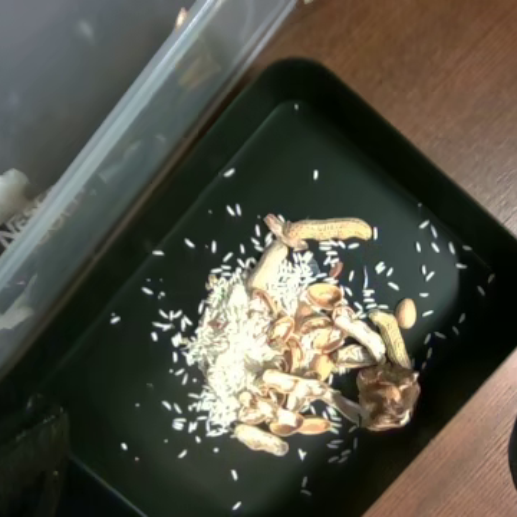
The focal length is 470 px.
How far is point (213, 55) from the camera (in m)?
0.22
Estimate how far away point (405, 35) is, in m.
0.27
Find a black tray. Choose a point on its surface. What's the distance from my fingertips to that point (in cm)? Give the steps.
Where the fingertips would meet: at (285, 427), depth ≈ 9.5 cm
Black tray: at (297, 127), depth ≈ 27.0 cm
Forward = object depth - fingertip depth = 27.0 - 9.5 = 17.5 cm
Right of the fingertips ≈ 0.7 cm
Down from the fingertips ≈ -11.0 cm
Distance = √(forward² + right² + down²) = √(17.5² + 0.7² + (-11.0)²) = 20.7 cm
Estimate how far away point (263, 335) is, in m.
0.26
